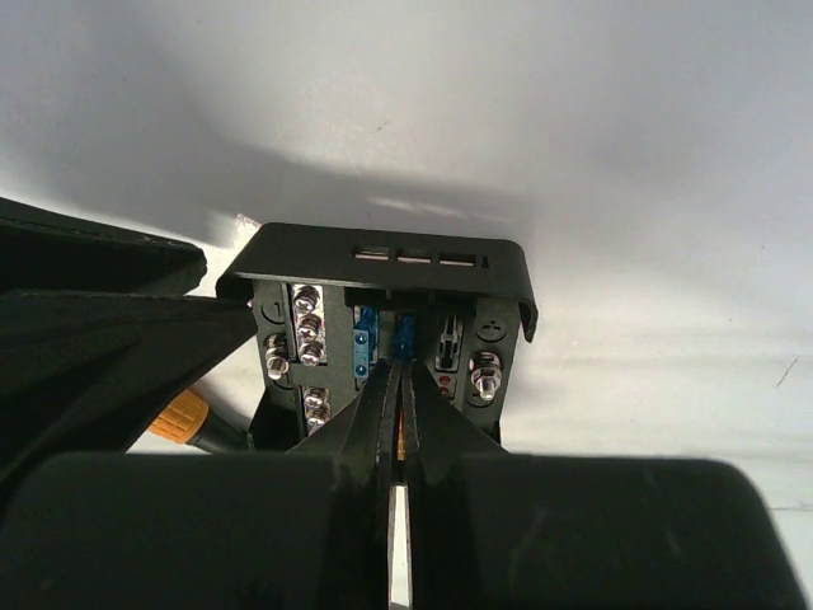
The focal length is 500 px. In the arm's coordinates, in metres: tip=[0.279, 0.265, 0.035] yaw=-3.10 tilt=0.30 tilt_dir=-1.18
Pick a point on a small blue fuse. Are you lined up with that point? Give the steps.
Small blue fuse: pixel (365, 331)
Going straight down, the gripper lands at: (394, 351)
Error right in the image ≈ -0.008 m
Error up in the image ≈ 0.011 m
Image right, in the arm's axes = (cos(yaw), sin(yaw)) = (cos(-3.10), sin(-3.10)) = (-0.999, -0.042)
Image up, in the arm's axes = (-sin(yaw), cos(yaw)) = (0.042, -0.999)
Move = error right × image right + error up × image up = -0.008 × (-0.999, -0.042) + 0.011 × (0.042, -0.999) = (0.008, -0.011) m
Goal = tip + move = (0.279, 0.265) + (0.008, -0.011) = (0.287, 0.254) m
Length of the move = √(0.008² + (-0.011)²) = 0.014 m
Lined up (within 0.02 m)? 0.014 < 0.02, so yes
